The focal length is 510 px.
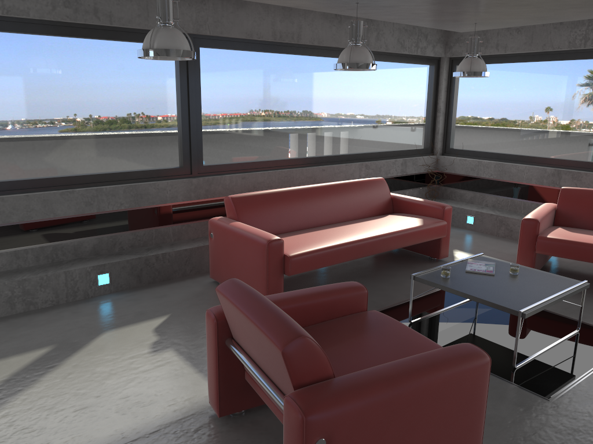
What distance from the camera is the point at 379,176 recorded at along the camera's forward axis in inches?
290

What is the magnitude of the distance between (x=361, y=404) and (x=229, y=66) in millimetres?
4532

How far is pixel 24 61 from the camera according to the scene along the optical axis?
4486 millimetres

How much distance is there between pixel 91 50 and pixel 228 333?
335 cm

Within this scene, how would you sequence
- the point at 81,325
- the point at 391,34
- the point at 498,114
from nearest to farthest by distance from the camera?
the point at 81,325
the point at 391,34
the point at 498,114

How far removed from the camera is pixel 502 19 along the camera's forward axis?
532 cm

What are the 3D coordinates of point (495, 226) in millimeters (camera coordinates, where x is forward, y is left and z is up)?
(7085, -2744, -60)

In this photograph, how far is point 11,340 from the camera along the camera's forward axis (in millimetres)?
3922

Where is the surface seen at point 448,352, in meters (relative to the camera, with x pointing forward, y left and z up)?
(2.40, -0.71, -0.61)

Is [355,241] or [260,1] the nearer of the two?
[260,1]

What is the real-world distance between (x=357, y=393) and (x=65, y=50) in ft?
13.6

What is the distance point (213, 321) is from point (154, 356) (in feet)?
3.74

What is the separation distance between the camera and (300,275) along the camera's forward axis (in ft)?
17.8

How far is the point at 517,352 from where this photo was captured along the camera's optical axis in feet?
12.5

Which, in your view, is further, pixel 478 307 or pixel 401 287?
pixel 401 287

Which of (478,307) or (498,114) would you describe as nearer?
(478,307)

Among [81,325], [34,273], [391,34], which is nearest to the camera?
[81,325]

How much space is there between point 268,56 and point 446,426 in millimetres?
4781

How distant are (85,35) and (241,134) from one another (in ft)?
6.37

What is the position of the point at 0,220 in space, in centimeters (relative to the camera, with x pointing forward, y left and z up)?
(447, 257, 1)

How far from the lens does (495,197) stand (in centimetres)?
745

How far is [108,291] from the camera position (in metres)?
4.87

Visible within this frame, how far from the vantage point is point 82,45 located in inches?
187
